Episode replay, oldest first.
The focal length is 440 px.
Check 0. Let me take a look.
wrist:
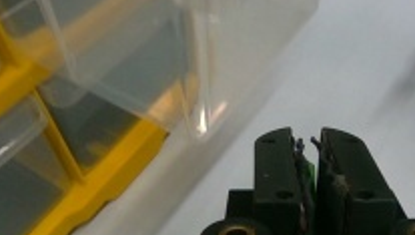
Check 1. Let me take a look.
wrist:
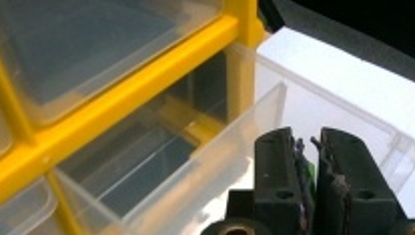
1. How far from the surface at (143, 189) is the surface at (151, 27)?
About 4 in.
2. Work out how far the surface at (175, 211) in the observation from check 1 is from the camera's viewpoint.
Its depth is about 8 in.
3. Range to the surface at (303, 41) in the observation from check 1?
The camera is 24 in from the surface at (303, 41) in the observation from check 1.
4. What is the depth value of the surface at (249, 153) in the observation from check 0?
Depth: 13 in.
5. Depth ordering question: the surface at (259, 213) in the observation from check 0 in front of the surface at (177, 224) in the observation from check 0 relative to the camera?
Yes.
